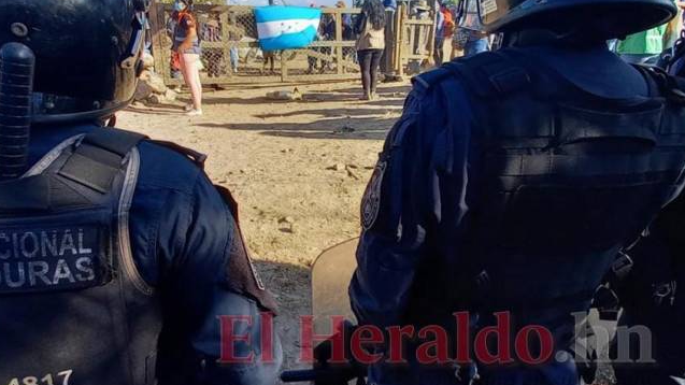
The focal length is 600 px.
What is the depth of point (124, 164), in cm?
73.5
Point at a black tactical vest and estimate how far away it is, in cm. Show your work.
Pixel: (554, 186)
Endpoints: (476, 311), (640, 68)
Apparent size = √((640 − 476)² + (311 − 68)²) = 293 px
True size ≈ 43.8 cm
Distance = focal length × true size ÷ apparent size = 600 × 43.8 ÷ 293 = 89.7 cm
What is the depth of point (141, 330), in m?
0.75
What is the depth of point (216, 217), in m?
0.77
